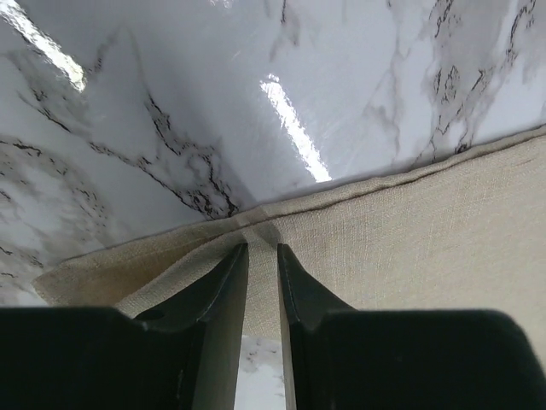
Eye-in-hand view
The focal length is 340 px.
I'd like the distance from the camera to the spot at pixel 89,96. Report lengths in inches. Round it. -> 4 inches
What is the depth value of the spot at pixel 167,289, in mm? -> 149 millimeters
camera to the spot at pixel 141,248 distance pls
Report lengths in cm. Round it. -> 13 centimeters
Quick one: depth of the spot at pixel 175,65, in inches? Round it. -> 4 inches
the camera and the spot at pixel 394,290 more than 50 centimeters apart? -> no
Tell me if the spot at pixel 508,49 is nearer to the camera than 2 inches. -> no
